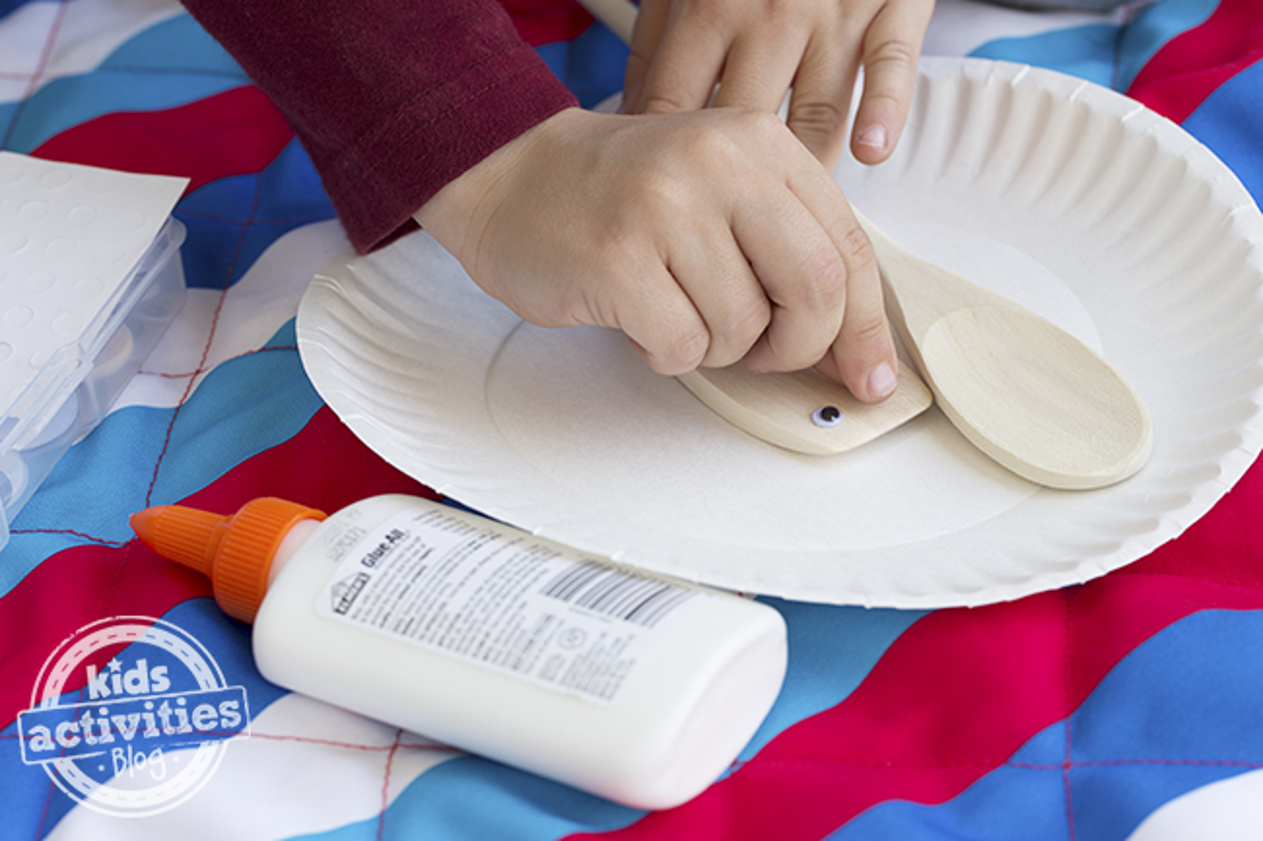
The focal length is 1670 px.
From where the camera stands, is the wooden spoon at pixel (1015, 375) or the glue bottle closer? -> The glue bottle
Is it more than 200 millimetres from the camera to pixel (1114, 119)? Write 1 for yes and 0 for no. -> 1
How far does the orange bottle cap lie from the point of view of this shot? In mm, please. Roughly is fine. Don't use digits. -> Three hundred sixty-seven millimetres
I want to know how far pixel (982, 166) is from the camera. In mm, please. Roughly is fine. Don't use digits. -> Four hundred eighty-four millimetres
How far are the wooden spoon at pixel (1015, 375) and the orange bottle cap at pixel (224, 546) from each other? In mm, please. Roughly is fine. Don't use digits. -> One hundred ninety-three millimetres
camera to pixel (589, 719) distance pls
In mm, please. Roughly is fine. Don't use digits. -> Three hundred twenty-two millimetres
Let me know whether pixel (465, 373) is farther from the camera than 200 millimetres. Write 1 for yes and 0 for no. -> 1
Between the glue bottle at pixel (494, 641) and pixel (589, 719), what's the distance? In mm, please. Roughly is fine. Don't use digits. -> Twenty-five millimetres
